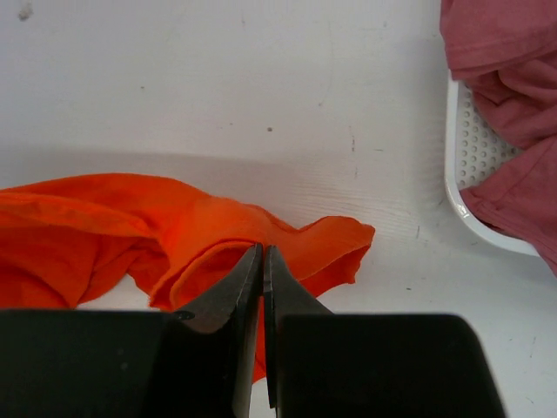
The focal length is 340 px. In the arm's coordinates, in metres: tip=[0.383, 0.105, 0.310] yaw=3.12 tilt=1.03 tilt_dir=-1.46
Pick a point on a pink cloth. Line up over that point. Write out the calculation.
Pink cloth: at (499, 41)
Going straight down, the gripper lands at: (323, 256)
Error right in the image ~ 0.170 m
Error up in the image ~ 0.191 m
Image right, in the arm's axes = (cos(yaw), sin(yaw)) = (cos(3.12), sin(3.12)) = (-1.000, 0.022)
Image up, in the arm's axes = (-sin(yaw), cos(yaw)) = (-0.022, -1.000)
Move = error right * image right + error up * image up = 0.170 * (-1.000, 0.022) + 0.191 * (-0.022, -1.000) = (-0.174, -0.187) m
New position = tip + move = (0.383, 0.105) + (-0.174, -0.187) = (0.209, -0.082) m
Distance to move = sqrt((-0.174)**2 + (-0.187)**2) = 0.255 m
Lined up before moving (within 0.02 m)? 0.255 >= 0.02, so no
